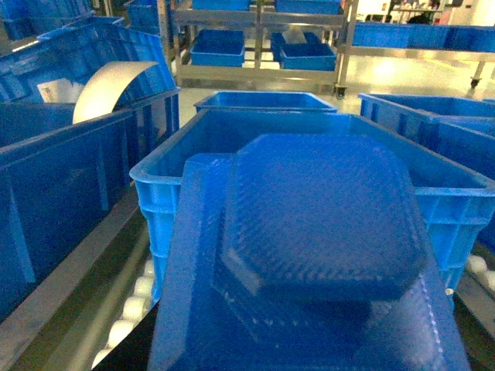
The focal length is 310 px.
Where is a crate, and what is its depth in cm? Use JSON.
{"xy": [233, 100], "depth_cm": 106.5}
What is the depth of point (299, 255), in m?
0.069
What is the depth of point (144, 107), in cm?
72.6
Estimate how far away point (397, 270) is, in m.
0.067
